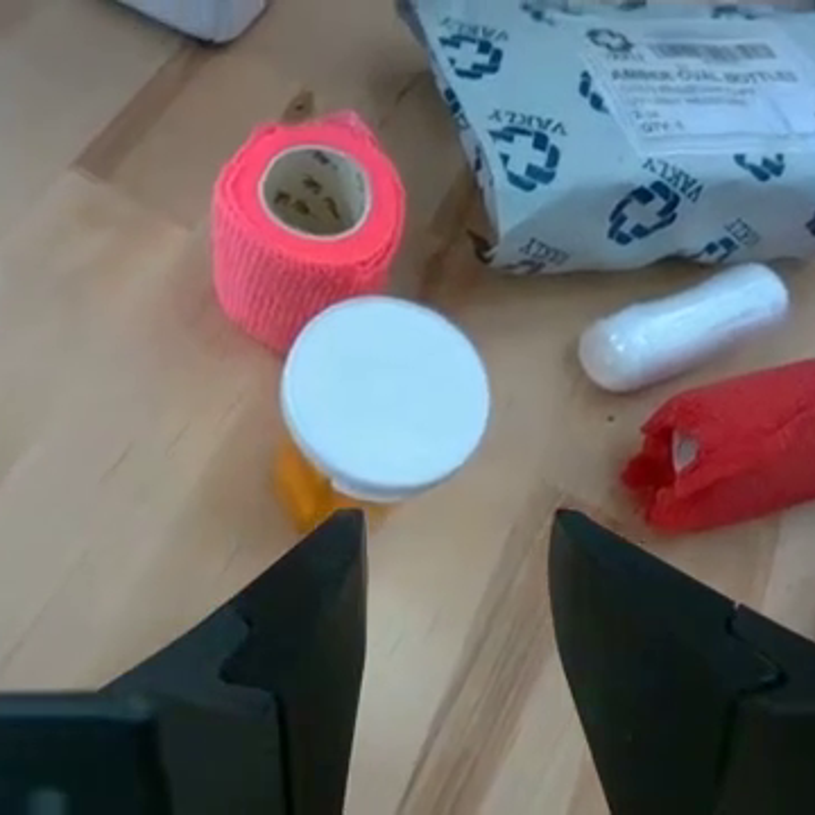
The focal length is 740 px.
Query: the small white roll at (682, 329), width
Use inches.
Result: I'd put it at 1.0 in.
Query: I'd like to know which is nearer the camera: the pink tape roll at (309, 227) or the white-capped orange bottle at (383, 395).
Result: The white-capped orange bottle, by the look of it.
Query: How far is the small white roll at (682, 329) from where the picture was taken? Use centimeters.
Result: I'd say 24.8 cm.
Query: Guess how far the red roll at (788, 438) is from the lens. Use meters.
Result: Approximately 0.227 m.
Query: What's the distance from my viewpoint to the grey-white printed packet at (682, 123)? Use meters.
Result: The depth is 0.243 m.
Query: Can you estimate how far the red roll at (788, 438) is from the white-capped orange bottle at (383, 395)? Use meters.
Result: Roughly 0.144 m in a straight line.
